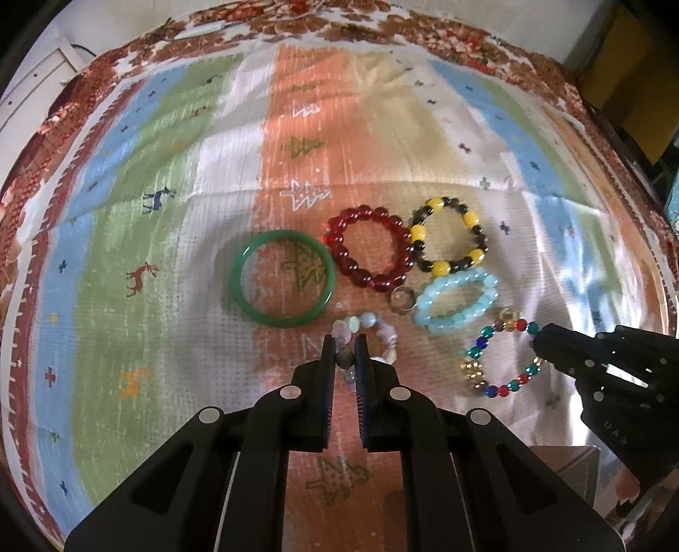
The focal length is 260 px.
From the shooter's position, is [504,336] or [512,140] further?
[512,140]

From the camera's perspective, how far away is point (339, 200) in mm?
210

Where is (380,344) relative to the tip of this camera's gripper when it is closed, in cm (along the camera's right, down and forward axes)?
(2.4, 0.7, 3.6)

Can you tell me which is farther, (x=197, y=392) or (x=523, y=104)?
(x=523, y=104)

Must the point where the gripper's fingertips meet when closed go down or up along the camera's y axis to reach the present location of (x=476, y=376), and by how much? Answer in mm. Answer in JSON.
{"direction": "down", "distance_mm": 35}

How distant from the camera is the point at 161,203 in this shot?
18.7cm

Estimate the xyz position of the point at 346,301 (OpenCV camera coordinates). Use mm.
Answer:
(1, 14, 177)

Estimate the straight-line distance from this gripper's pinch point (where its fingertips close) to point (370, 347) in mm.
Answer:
39

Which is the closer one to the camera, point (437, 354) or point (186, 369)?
point (186, 369)

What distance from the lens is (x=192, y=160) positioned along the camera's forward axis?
0.686ft

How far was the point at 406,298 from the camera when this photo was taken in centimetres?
18.2

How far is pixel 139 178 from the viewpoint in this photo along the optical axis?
19.5cm

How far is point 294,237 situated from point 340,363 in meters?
0.108

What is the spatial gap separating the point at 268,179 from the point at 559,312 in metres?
0.305

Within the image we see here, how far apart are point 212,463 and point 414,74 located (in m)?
0.521

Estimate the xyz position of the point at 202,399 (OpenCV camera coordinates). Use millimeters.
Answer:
(-89, 75, 135)

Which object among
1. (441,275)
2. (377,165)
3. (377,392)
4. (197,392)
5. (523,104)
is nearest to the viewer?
(377,392)

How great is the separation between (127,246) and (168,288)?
69 millimetres

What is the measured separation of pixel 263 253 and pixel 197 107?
10.21 inches

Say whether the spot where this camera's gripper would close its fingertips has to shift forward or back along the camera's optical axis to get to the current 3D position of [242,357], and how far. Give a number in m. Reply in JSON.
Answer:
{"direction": "forward", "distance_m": 0.020}

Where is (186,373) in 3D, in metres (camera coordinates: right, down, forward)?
(-0.102, 0.060, 0.139)

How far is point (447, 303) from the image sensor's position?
184mm

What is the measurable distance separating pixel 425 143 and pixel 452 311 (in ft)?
0.621

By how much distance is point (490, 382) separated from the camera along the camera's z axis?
0.537 ft

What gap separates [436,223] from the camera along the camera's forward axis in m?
0.213

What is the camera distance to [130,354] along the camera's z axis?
0.137 meters

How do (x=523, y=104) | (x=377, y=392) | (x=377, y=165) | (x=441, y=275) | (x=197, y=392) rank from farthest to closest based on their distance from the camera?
(x=523, y=104) → (x=377, y=165) → (x=441, y=275) → (x=197, y=392) → (x=377, y=392)
